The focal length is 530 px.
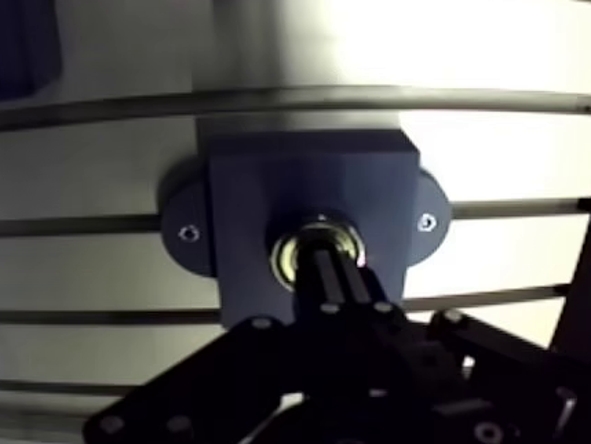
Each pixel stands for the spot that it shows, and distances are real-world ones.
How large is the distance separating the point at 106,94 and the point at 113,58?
0.014 meters

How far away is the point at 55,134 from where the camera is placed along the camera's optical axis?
19.0 cm

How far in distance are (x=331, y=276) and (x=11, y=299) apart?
0.530 ft

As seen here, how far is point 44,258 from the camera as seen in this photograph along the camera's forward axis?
0.711ft

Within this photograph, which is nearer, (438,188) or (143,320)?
(438,188)

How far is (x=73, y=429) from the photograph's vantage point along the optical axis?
0.264 metres

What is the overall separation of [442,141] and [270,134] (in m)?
0.071

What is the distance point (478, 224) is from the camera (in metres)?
0.230

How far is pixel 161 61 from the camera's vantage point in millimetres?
182

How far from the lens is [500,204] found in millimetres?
232

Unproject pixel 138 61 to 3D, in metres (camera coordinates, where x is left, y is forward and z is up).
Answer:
(0.056, 0.181, 0.059)

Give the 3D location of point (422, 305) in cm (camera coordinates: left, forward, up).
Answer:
(-6.2, 25.2, -4.0)

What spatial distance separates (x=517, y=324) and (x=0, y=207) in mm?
260

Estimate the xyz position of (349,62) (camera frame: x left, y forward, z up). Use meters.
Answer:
(-0.021, 0.189, 0.059)

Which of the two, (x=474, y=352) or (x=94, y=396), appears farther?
(x=94, y=396)

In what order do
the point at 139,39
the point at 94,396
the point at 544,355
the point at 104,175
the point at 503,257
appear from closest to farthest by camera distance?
the point at 544,355, the point at 139,39, the point at 104,175, the point at 503,257, the point at 94,396

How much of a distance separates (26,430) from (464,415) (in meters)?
0.264

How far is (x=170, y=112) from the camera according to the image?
19.5 cm

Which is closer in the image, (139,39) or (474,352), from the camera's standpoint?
(474,352)

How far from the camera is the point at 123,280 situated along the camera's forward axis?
22.6 cm

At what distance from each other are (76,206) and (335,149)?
0.108 metres

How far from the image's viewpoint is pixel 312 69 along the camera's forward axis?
0.621 ft

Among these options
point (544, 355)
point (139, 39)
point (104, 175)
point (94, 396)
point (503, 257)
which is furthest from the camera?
point (94, 396)
